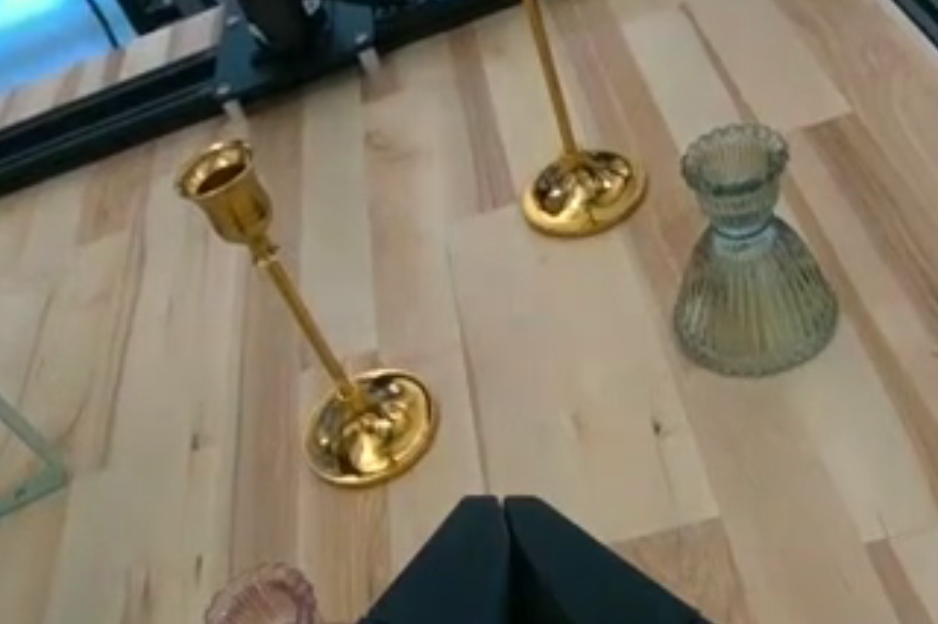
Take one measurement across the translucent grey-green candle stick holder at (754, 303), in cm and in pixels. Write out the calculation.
Actual size ≈ 10.9 cm
Edges: (756, 124), (756, 376)
Size in pixels = 376 - 124 = 252 px
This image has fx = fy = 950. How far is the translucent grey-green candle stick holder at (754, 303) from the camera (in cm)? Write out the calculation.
Depth = focal length * actual size / size in pixels = 950 * 10.9 / 252 = 41.1 cm
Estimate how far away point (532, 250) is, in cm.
52.6
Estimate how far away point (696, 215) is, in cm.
50.0
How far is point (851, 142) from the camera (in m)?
0.497
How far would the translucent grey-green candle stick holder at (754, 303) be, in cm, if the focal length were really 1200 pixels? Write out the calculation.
Depth = focal length * actual size / size in pixels = 1200 * 10.9 / 252 = 51.9 cm
